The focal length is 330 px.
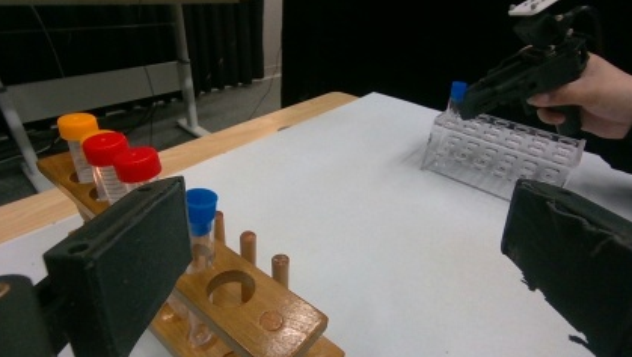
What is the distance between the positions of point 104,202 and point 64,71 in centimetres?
185.5

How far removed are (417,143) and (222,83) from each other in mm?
2198

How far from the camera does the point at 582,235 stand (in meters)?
0.064

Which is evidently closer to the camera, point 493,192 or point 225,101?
point 493,192

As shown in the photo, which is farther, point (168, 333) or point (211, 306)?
point (168, 333)

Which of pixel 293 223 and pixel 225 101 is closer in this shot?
pixel 293 223

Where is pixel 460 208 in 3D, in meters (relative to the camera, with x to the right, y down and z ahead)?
(0.165, 0.034, 0.372)

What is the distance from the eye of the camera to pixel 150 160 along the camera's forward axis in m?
0.160

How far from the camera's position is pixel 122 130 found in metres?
1.807

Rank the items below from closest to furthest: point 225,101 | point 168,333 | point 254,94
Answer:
1. point 168,333
2. point 225,101
3. point 254,94

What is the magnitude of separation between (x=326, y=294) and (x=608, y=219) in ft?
0.708

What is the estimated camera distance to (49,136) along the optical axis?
1.661 meters

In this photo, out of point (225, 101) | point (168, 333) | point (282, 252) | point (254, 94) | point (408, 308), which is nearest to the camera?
point (168, 333)

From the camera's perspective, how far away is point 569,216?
0.222ft

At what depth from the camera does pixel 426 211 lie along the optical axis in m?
0.362

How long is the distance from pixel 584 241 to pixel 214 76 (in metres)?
2.526

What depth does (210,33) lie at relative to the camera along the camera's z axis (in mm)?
2183

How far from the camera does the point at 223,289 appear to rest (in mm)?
164

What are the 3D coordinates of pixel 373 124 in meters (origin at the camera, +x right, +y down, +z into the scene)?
(0.099, -0.094, 0.565)

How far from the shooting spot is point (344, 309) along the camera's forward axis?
24.7cm

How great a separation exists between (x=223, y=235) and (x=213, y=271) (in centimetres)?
6.5

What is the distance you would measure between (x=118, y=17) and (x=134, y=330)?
2.066m

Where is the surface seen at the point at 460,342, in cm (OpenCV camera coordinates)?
(10.3, 11.7, 23.1)
